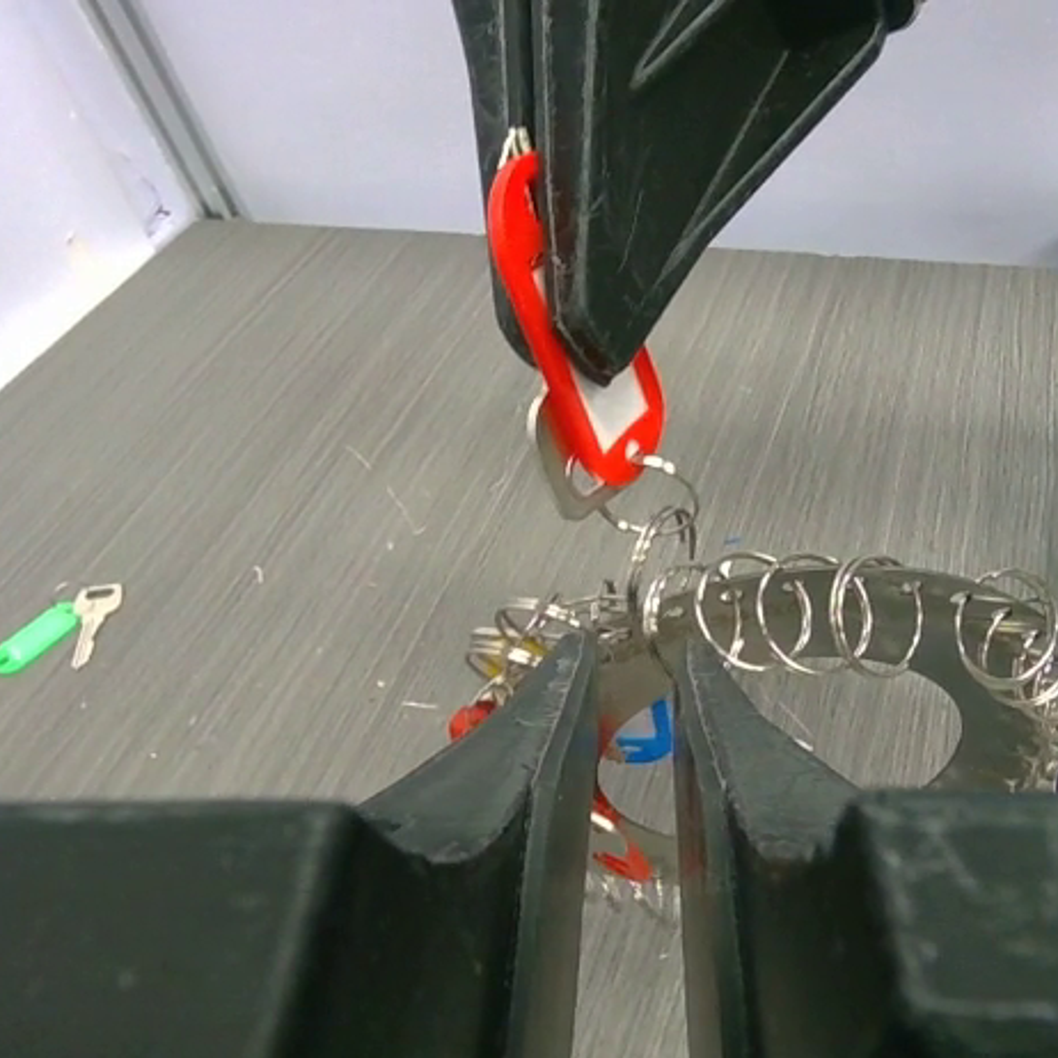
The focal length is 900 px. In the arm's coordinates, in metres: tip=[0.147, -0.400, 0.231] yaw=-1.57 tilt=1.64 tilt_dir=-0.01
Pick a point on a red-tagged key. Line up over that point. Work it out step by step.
Red-tagged key: pixel (605, 424)
Spot straight below the gripper: (736, 1031)
Offset right in the picture ≈ 0.003 m
Offset up in the picture ≈ 0.013 m
Picture right, in the arm's axes = (cos(yaw), sin(yaw)) = (cos(-1.57), sin(-1.57)) = (0.001, -1.000)
Picture up, in the arm's axes = (-sin(yaw), cos(yaw)) = (1.000, 0.001)
Move = offset right × picture right + offset up × picture up = 0.003 × (0.001, -1.000) + 0.013 × (1.000, 0.001) = (0.013, -0.003) m
Target = tip + move = (0.147, -0.400) + (0.013, -0.003) = (0.160, -0.403) m
Length of the move = √(0.013² + (-0.003)²) = 0.013 m
Already lined up (within 0.02 m)? 0.013 < 0.02, so yes
